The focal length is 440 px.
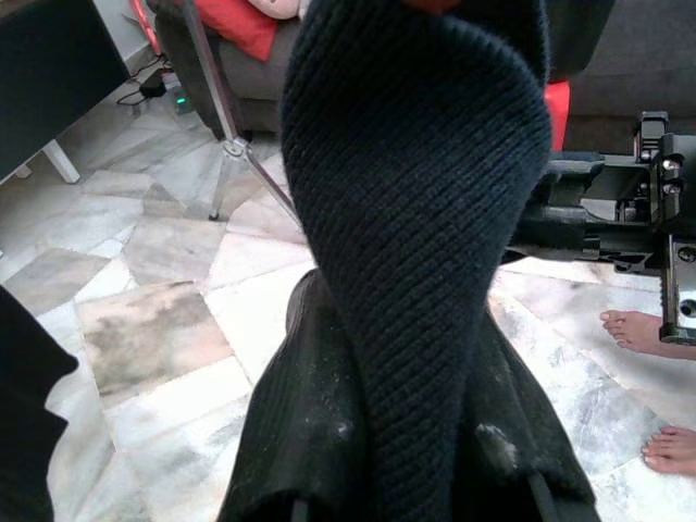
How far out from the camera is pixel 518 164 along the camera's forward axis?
59 millimetres

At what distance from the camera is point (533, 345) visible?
1.008m

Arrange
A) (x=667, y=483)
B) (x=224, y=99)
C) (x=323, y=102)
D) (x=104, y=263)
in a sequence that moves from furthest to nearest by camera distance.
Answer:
1. (x=104, y=263)
2. (x=224, y=99)
3. (x=667, y=483)
4. (x=323, y=102)

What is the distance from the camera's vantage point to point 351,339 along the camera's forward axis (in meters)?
0.063

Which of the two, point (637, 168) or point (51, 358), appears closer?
point (637, 168)

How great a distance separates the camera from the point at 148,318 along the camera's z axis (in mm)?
1165

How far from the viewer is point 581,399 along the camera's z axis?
0.932m

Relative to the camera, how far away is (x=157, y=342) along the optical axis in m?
1.111

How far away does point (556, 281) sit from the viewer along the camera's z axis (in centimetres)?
111.3

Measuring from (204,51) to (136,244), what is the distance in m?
0.701

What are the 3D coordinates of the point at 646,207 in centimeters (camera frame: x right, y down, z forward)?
(11.9, -2.1, 17.6)

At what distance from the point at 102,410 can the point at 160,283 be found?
14.48 inches

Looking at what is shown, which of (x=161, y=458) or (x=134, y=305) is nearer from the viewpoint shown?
(x=161, y=458)

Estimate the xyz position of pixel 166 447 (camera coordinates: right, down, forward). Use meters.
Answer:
(-0.389, 0.397, 0.931)

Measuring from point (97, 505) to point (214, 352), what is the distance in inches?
14.61

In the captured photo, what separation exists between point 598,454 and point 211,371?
84.1cm

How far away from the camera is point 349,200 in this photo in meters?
0.060

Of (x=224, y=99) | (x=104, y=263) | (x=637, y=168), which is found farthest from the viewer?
(x=104, y=263)

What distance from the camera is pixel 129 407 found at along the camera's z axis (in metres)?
1.002

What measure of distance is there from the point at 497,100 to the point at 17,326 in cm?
108.1

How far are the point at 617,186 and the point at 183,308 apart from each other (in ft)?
3.760

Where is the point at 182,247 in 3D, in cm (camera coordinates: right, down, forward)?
(-50.8, -3.8, 133.0)

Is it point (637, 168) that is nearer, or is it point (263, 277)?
point (637, 168)
